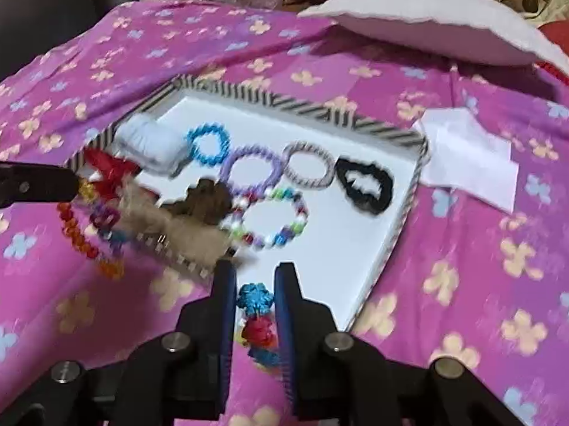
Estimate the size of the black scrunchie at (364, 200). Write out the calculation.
Real size ≈ 5.2 cm
Opposite edges: (340, 182), (393, 192)
Apparent size = √((393 − 340)² + (192 − 182)²) = 54 px
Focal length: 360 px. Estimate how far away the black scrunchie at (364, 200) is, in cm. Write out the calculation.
Distance from the camera = focal length × real size ÷ apparent size = 360 × 5.2 ÷ 54 = 34.7 cm
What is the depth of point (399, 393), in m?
0.064
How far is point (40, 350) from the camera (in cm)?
24.4
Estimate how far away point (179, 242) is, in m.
0.266
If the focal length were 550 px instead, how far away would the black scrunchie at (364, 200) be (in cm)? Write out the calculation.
Distance from the camera = focal length × real size ÷ apparent size = 550 × 5.2 ÷ 54 = 53.0 cm
